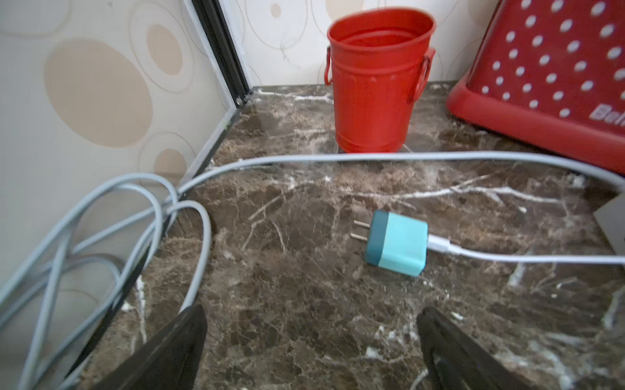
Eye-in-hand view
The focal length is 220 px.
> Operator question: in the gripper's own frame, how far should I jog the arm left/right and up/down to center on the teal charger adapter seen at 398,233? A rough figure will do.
7 centimeters right; 2 centimeters down
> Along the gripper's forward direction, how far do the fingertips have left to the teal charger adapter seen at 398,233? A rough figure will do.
9 centimeters
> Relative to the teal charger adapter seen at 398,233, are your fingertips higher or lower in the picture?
lower
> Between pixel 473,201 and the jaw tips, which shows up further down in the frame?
the jaw tips
